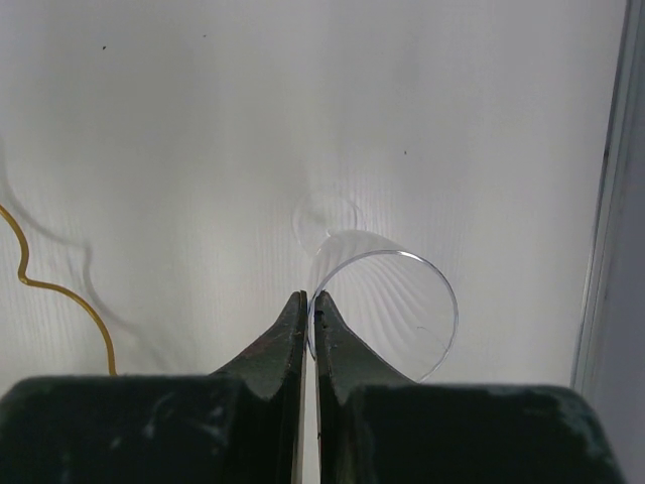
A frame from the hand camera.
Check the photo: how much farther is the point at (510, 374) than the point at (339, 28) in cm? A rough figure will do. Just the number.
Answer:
10
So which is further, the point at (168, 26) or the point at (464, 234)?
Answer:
point at (464, 234)
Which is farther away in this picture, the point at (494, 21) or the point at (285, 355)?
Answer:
point at (494, 21)
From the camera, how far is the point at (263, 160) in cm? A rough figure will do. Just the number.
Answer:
34
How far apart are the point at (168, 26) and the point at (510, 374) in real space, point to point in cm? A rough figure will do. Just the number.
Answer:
46
